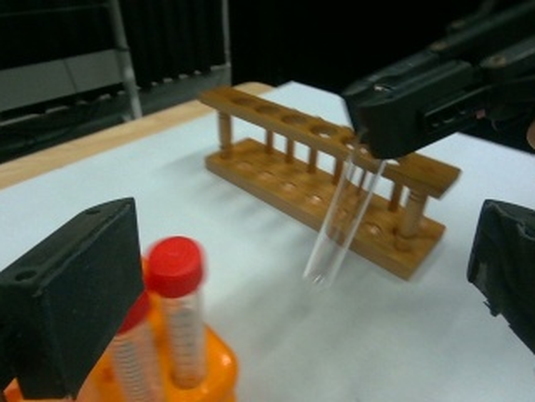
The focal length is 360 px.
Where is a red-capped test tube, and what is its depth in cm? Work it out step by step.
Position in the image: (134, 352)
Endpoints: (110, 353), (155, 346)
Size in the image = √((155 − 110)² + (353 − 346)²) = 46 px
Physical size ≈ 1.6 cm
Depth = focal length × physical size / size in the image = 360 × 1.6 / 46 = 12.5 cm
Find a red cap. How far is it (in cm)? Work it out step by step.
Position in the image: (173, 272)
Endpoints: (173, 237), (173, 297)
Size in the image = 297 − 237 = 60 px
Physical size ≈ 2.2 cm
Depth = focal length × physical size / size in the image = 360 × 2.2 / 60 = 13.2 cm
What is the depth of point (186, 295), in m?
0.127
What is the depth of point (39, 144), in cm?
171.5
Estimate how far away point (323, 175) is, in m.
0.371
